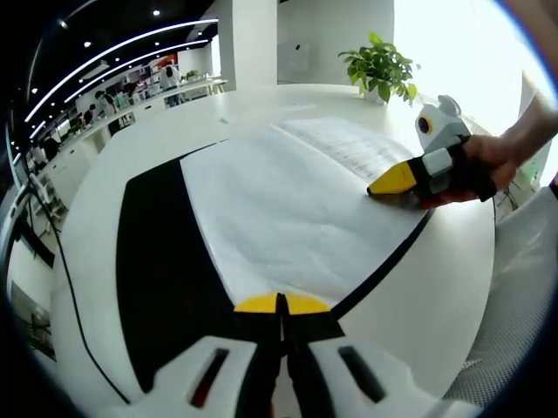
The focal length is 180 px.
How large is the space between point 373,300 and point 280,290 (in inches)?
2.88

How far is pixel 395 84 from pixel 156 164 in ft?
2.968

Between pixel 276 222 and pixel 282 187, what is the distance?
5.1 centimetres

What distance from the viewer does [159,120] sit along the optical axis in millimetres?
528

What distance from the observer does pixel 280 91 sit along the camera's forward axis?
73.6 centimetres

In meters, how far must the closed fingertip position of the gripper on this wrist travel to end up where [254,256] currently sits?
0.044

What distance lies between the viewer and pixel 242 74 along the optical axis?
7.008 feet

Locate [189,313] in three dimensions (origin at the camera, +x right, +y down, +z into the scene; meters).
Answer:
(-0.069, 0.079, 0.109)

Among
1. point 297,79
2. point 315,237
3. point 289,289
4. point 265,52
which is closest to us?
point 289,289

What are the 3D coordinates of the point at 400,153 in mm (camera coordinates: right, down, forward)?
(211, -98, 265)

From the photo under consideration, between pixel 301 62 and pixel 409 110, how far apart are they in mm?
2602

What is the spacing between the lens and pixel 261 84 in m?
2.432

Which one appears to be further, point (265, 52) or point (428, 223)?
point (265, 52)

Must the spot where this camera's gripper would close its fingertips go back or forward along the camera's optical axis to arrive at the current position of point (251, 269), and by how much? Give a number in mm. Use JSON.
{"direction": "forward", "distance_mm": 21}

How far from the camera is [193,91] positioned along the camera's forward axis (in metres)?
2.993

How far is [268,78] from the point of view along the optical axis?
2413 mm

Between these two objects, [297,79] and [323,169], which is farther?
[297,79]

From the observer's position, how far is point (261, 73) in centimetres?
227.7

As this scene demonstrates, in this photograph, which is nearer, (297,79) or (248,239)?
(248,239)

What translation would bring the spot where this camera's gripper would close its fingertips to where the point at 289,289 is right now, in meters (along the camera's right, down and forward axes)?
(0.002, 0.000, 0.009)

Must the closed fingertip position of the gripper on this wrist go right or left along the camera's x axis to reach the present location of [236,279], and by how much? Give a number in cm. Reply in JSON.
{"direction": "left", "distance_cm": 3.8}

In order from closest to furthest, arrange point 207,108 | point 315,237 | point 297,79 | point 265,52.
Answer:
point 315,237 → point 207,108 → point 265,52 → point 297,79

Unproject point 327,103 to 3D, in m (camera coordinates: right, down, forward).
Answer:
(0.163, -0.375, 0.559)

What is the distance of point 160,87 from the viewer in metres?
2.923

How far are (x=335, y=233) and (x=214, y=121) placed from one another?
421mm

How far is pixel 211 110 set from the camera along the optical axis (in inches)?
20.49

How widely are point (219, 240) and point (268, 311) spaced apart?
0.092m
